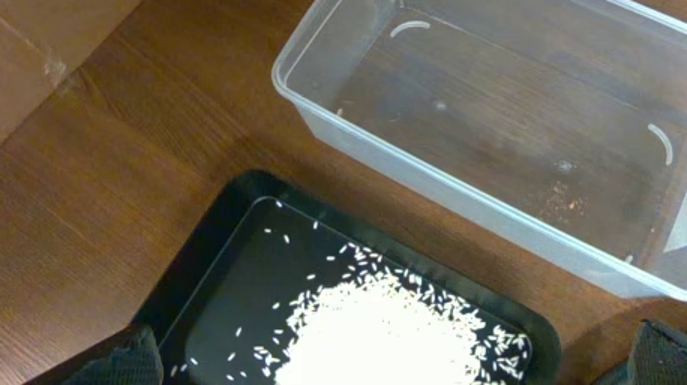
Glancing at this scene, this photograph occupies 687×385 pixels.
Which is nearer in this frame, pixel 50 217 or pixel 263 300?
pixel 263 300

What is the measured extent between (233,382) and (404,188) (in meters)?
0.198

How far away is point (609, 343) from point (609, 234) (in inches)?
3.33

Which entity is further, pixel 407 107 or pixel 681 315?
pixel 407 107

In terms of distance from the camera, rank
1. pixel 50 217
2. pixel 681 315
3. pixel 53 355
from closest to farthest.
pixel 681 315, pixel 53 355, pixel 50 217

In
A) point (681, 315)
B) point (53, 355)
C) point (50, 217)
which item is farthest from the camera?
point (50, 217)

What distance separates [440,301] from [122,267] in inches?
10.14

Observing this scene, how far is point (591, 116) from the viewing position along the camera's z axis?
40.4 cm

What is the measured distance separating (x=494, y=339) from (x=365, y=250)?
0.119 metres

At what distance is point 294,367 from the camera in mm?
371

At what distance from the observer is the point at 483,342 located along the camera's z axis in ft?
1.173

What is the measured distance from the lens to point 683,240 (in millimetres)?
317

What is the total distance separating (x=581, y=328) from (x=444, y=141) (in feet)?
0.607

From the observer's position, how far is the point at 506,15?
404 millimetres

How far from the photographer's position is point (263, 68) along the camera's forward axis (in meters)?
0.465

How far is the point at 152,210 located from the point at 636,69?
0.419 meters

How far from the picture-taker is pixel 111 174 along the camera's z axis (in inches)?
17.63

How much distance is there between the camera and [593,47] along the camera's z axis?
375 mm

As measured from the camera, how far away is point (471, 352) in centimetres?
35.7

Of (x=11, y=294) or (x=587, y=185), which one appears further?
(x=11, y=294)

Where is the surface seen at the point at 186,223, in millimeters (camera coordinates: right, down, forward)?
(-129, 26, 423)

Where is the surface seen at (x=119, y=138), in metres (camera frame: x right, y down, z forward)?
(-0.199, -0.049, 0.459)

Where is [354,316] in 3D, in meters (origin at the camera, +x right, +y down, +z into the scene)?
(0.010, 0.095, 0.377)
